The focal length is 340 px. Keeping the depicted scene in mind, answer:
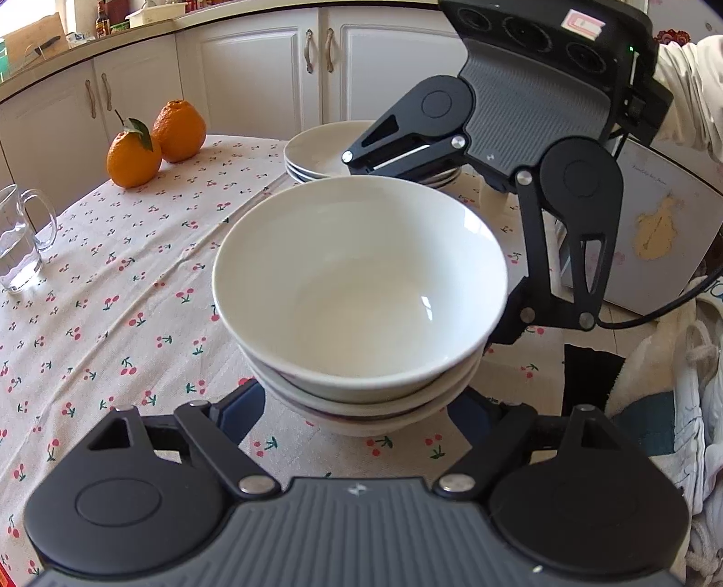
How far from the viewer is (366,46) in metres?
0.773

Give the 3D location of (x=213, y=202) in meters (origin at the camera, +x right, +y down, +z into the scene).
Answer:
(-0.157, -0.098, 0.328)

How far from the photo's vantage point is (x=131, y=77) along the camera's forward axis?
80.1 centimetres

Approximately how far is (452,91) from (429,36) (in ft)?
2.606

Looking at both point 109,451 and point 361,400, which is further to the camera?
point 361,400

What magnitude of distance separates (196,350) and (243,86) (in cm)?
113.2

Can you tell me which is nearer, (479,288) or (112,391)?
(479,288)

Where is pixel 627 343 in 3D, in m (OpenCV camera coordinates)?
(0.921, 0.164, 0.904)

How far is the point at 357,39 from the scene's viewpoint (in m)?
0.766

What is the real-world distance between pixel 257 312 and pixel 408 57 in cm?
92.0

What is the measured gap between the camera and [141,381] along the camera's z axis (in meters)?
0.176

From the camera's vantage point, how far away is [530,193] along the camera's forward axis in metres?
0.137

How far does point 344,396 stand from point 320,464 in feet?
0.269

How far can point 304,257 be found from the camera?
158mm

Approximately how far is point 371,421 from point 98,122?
4.132 feet

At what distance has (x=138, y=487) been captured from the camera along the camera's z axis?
0.158 feet

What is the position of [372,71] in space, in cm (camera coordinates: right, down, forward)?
(3.2, -63.4, 82.2)

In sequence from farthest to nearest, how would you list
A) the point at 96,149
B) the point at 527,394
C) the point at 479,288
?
the point at 96,149, the point at 527,394, the point at 479,288

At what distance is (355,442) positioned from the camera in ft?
0.530

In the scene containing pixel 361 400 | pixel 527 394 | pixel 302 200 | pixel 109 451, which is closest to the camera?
pixel 109 451

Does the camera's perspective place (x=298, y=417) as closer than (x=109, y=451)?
No

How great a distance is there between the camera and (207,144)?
0.465m

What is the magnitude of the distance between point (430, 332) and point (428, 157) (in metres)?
0.091
